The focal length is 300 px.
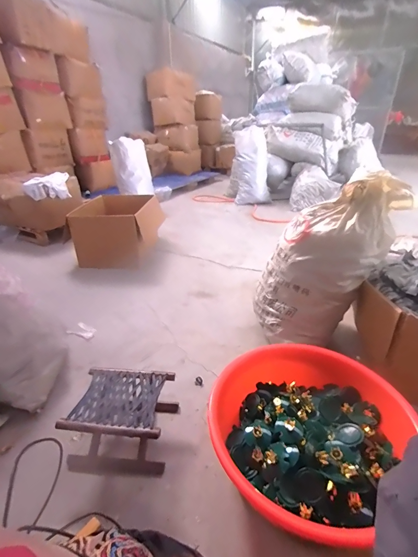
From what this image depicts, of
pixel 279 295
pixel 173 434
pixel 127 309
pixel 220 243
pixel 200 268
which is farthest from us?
pixel 220 243

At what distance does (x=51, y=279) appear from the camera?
70.52 inches

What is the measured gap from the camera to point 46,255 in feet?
7.141

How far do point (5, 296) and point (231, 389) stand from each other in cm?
83.2

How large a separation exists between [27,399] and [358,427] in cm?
106.5

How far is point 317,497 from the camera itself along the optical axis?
703 mm

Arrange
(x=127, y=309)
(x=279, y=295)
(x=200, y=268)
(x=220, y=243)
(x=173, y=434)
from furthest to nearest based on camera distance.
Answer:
(x=220, y=243) → (x=200, y=268) → (x=127, y=309) → (x=279, y=295) → (x=173, y=434)

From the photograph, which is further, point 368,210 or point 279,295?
point 279,295

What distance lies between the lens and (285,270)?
3.872 ft

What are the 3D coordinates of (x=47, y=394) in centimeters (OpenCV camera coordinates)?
(-58.5, 42.0, 107.4)

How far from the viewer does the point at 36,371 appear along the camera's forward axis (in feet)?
3.529

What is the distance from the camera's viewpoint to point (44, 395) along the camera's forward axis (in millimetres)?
1064

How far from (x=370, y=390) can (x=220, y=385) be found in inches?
18.98

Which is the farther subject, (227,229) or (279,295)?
(227,229)

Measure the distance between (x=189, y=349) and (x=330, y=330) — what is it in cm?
61.6

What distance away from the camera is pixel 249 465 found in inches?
31.80

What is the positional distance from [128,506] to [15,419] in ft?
1.657

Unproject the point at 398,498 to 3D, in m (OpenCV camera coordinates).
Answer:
(0.258, 0.298, 0.401)

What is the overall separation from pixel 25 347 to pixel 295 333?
1013mm

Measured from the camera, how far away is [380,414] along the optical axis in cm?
90.4

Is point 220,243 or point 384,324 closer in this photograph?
point 384,324

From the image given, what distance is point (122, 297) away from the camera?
171.6 cm

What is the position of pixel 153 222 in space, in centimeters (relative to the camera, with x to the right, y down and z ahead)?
(-42.3, -43.1, 227.1)
